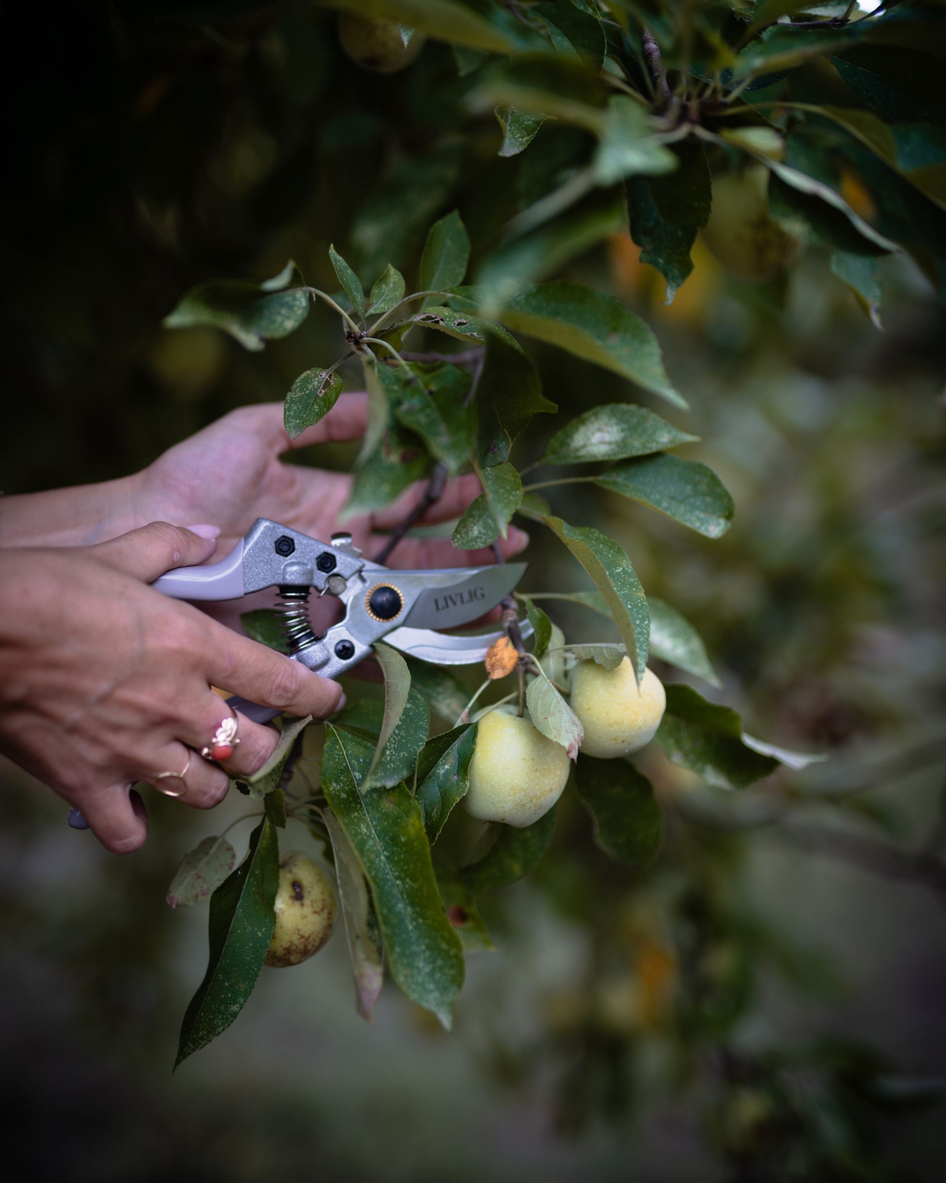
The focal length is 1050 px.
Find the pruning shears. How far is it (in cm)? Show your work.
Pixel: (361, 596)
Edges: (151, 586), (527, 621)
Size in pixels = sqrt((527 - 151)^2 + (621 - 586)^2) = 378 px
Actual size ≈ 15.9 cm
Distance from the camera = focal length * actual size / size in pixels = 1050 * 15.9 / 378 = 44.2 cm
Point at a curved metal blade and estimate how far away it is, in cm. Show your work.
Pixel: (447, 644)
Edges: (388, 644), (527, 639)
Size in pixels = sqrt((527 - 388)^2 + (644 - 639)^2) = 139 px
Actual size ≈ 5.9 cm
Distance from the camera = focal length * actual size / size in pixels = 1050 * 5.9 / 139 = 44.6 cm
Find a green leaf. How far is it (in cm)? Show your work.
Pixel: (395, 876)
Edges: (329, 724), (450, 1022)
Size in pixels = sqrt((450 - 329)^2 + (1022 - 724)^2) = 322 px
Actual size ≈ 11.5 cm
Distance from the camera = focal length * actual size / size in pixels = 1050 * 11.5 / 322 = 37.5 cm
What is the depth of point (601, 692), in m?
0.405
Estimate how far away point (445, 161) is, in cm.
55.5
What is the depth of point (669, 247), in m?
0.404
